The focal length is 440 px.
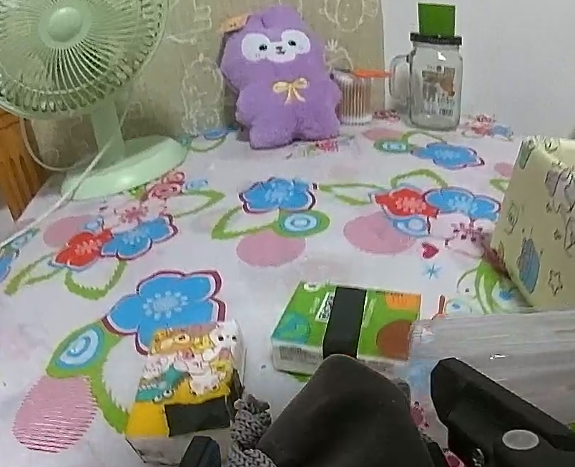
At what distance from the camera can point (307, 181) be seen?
45.4 centimetres

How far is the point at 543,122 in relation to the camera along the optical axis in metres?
0.78

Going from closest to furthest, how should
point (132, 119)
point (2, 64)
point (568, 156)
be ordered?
point (568, 156) → point (2, 64) → point (132, 119)

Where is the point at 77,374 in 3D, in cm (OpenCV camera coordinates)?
(-13.1, 8.0, 23.9)

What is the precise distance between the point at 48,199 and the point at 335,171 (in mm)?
368

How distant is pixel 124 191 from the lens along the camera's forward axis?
0.49 meters

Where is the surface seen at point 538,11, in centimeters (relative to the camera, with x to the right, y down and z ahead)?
(45.2, -45.4, 66.1)

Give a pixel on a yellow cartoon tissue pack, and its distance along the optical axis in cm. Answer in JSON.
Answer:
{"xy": [188, 384], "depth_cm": 19.5}

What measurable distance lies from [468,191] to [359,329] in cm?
25.8

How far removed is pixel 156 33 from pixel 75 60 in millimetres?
91

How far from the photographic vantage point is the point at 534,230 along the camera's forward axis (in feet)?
0.77

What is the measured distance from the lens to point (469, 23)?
664mm

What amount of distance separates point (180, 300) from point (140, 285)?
0.04 m

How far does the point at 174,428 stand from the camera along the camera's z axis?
17.5cm

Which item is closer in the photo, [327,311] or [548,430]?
[548,430]

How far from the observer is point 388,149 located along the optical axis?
52.6cm

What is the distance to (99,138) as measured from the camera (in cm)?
52.2

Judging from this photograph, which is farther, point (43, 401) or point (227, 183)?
point (227, 183)
